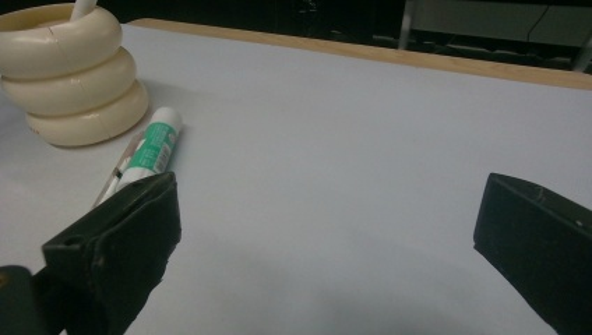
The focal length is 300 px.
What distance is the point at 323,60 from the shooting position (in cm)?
39.1

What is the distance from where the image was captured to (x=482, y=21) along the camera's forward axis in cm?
138.9

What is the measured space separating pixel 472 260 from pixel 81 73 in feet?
1.006

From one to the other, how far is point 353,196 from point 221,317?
11.4 centimetres

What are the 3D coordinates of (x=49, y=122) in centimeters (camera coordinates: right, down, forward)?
(-20.5, -3.7, 25.1)

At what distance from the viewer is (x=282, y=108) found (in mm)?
308

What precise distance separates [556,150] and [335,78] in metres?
0.214

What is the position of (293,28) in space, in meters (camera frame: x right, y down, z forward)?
(-0.010, -0.766, 1.675)

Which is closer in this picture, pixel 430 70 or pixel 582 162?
pixel 582 162

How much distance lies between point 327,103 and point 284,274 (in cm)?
18.9

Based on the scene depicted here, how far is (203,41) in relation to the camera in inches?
18.37

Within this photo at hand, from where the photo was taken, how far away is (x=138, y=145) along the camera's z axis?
23.4 centimetres

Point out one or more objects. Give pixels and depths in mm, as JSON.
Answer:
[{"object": "holder", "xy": [71, 77], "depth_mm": 235}]

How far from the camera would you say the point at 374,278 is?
0.169m

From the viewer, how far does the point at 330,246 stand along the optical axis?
186 millimetres

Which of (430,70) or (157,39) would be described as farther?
(157,39)

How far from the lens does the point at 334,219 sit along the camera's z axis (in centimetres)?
20.1

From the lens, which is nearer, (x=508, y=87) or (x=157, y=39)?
(x=508, y=87)
